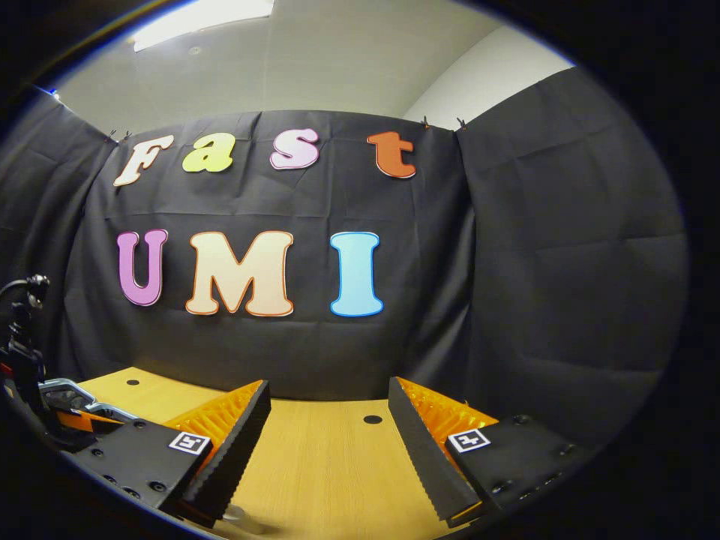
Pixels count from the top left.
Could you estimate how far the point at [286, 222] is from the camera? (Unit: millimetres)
About 770 millimetres from the camera.
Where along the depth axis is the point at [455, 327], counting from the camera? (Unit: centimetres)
Roughly 86.7 centimetres.
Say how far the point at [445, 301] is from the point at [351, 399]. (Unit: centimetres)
The distance is about 52.5 centimetres.
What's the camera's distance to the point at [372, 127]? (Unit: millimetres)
The depth is 905 millimetres.
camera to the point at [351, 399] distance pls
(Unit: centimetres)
The camera is 72.4 centimetres from the point at [351, 399].
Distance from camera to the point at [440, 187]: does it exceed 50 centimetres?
Yes.
